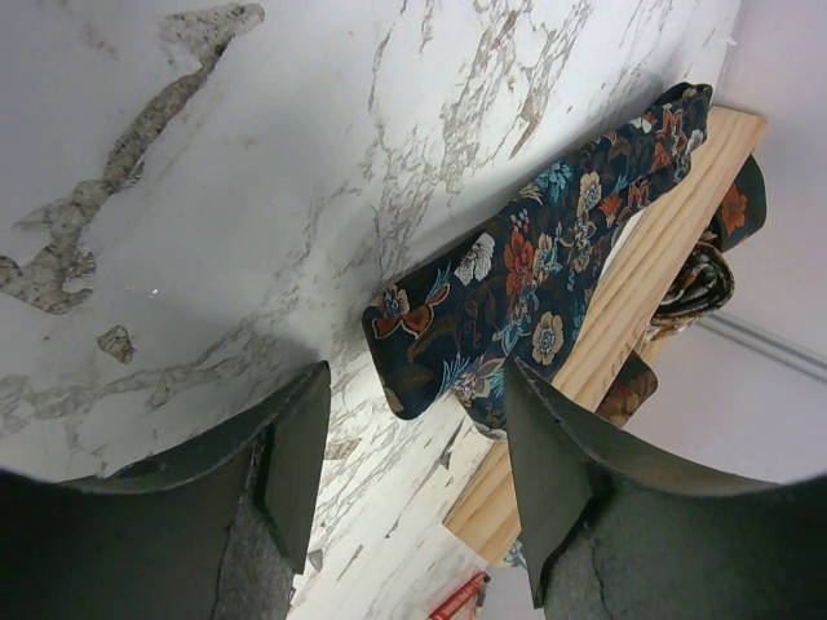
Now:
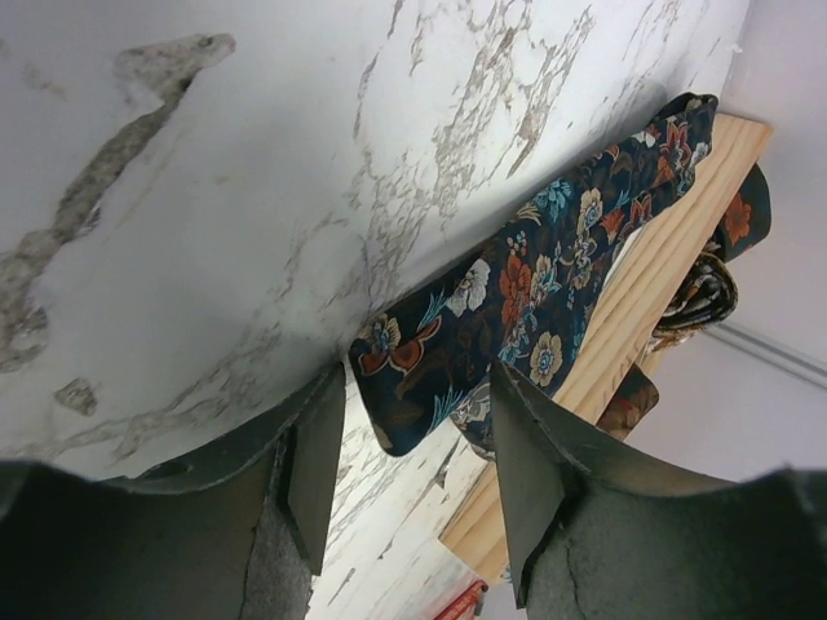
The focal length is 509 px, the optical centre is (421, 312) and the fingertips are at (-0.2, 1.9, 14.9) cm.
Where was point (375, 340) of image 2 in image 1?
[386, 308]
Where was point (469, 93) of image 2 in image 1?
[475, 72]
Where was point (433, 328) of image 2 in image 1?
[442, 294]
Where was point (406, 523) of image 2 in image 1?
[412, 503]
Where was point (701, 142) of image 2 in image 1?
[696, 130]
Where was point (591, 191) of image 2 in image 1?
[590, 174]
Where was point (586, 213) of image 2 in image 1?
[585, 196]
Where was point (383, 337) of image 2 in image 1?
[393, 307]
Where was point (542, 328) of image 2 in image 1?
[543, 308]
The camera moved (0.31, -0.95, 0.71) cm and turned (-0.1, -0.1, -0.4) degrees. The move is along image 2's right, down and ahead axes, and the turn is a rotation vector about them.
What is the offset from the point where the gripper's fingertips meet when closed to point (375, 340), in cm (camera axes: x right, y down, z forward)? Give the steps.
In image 1: (386, 308)
Lens distortion: small
Without the rotation = (386, 308) rotated by (0.1, 0.1, 0.4) degrees = (387, 307)
Disparity in y = 307 - 340 = -33 px
Pixels from centre = 307 - 312 = -5 px
Depth = (focal length · move down - pixels from centre · move ahead) / disparity = (509 · (-0.95) - (-5) · 0.71) / (-33) = (-483.55 - (-3.55)) / (-33) = -480 / (-33) = 14.5 cm
Right of the camera = (x - centre x) · depth / focal length = (375 - 421) · 14.5 / 509 = -1.3 cm
Down from the camera = (y - centre y) · depth / focal length = (340 - 312) · 14.5 / 509 = 0.8 cm
From the fingertips = (right, down, depth) - fingertips = (-1.3, 0.8, 14.5) - (-0.2, 1.9, 14.9) = (-1.1, -1.1, -0.4) cm
Would the fingertips close on that exact spot? maybe
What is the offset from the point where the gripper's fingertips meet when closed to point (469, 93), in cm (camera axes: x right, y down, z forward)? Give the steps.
In image 1: (475, 72)
Lens distortion: small
Without the rotation = (475, 72) rotated by (0.1, 0.1, 0.4) degrees = (478, 71)
Disparity in y = 71 - 93 = -22 px
Pixels from centre = 71 - 312 = -241 px
Depth = (focal length · move down - pixels from centre · move ahead) / disparity = (509 · (-0.95) - (-241) · 0.71) / (-22) = (-483.55 - (-171.11)) / (-22) = -312.44 / (-22) = 14.2 cm
Right of the camera = (x - centre x) · depth / focal length = (469 - 421) · 14.2 / 509 = 1.3 cm
Down from the camera = (y - centre y) · depth / focal length = (93 - 312) · 14.2 / 509 = -6.1 cm
From the fingertips = (right, down, depth) - fingertips = (1.3, -6.1, 14.2) - (-0.2, 1.9, 14.9) = (1.5, -8.0, -0.7) cm
Would the fingertips close on that exact spot? no
